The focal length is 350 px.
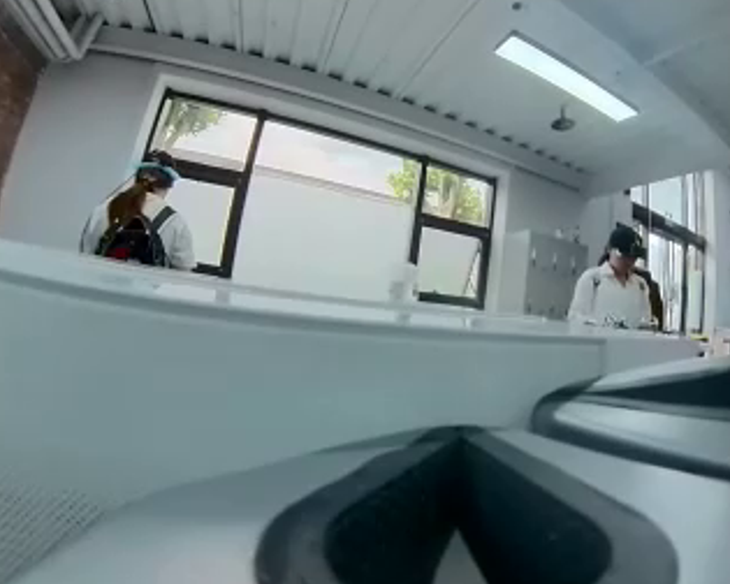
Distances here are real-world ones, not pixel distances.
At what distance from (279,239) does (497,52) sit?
7.698ft

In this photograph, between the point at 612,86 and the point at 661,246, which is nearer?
the point at 612,86

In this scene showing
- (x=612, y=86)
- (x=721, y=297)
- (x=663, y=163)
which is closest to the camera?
(x=612, y=86)

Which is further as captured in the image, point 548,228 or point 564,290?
point 548,228

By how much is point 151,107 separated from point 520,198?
3.74 m

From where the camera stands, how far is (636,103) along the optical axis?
2.12m

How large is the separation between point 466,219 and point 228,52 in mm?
2850

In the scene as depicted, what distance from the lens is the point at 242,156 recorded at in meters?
3.06

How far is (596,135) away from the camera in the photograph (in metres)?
2.83

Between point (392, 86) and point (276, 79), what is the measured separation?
102.1cm

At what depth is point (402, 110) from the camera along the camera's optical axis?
3056 mm

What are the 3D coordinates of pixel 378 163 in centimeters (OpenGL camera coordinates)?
(10.9, 129.6, -341.2)

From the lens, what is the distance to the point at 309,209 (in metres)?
3.26

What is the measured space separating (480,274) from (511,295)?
0.56 m

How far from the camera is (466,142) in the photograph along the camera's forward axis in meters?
3.24

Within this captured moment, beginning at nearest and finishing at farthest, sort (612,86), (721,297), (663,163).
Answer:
(612,86), (663,163), (721,297)

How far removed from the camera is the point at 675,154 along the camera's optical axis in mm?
2496

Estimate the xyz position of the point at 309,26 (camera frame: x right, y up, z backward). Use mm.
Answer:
(-506, 1937, -2234)

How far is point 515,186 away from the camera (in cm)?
354.9

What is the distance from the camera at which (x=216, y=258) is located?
3.05 metres

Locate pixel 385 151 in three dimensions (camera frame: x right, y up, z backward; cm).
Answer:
(17.6, 142.8, -341.2)

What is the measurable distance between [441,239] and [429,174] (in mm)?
710
